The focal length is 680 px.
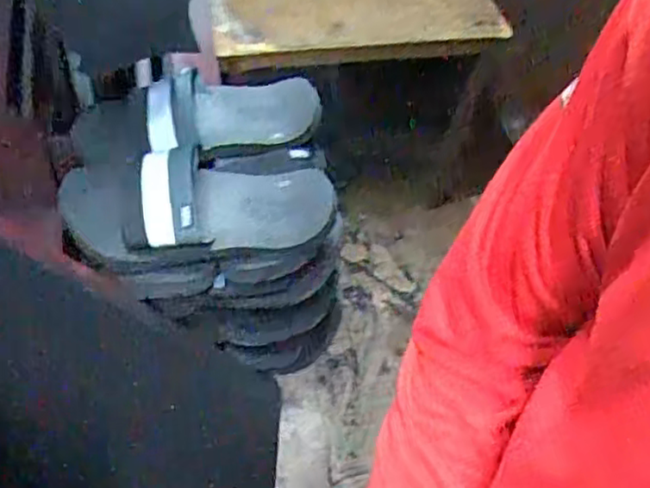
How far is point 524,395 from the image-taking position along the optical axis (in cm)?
40.0

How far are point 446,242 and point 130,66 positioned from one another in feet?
3.865

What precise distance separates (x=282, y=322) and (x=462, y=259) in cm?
33.8

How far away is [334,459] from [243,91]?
0.891 metres

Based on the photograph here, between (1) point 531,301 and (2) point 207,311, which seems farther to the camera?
(2) point 207,311

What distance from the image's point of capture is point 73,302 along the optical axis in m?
0.614

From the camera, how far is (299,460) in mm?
1388

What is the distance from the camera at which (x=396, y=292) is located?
5.492 feet

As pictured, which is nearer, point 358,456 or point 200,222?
point 200,222

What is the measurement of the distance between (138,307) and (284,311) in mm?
152

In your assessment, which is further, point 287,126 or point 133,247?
point 287,126

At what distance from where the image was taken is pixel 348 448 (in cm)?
140.7

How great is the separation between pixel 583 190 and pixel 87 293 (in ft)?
1.475

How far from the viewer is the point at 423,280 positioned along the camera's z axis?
68.40 inches

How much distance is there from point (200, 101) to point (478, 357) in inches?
17.66

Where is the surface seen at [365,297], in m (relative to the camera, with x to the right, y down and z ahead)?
(0.096, 0.129, 1.637)

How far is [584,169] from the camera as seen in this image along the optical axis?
314mm

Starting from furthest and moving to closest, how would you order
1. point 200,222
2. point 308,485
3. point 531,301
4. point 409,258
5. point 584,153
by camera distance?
point 409,258, point 308,485, point 200,222, point 531,301, point 584,153

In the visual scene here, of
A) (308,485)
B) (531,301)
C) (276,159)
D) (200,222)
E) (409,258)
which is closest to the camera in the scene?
(531,301)

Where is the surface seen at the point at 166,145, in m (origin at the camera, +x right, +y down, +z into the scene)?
(-0.154, -0.096, 0.665)

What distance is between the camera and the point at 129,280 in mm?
608

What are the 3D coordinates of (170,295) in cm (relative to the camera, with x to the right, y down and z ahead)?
(-14.1, 4.7, 62.2)

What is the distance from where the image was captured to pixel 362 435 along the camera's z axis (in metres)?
1.421
